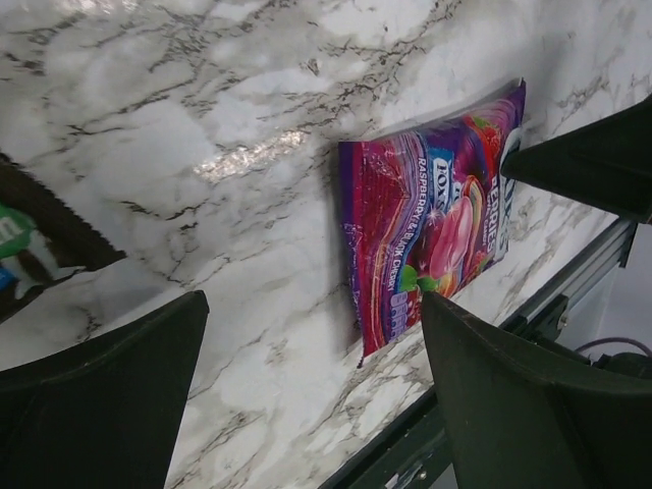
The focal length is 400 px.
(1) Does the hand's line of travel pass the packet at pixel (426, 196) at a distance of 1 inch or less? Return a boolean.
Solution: False
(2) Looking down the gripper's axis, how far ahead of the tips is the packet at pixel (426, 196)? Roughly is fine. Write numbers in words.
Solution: Three inches
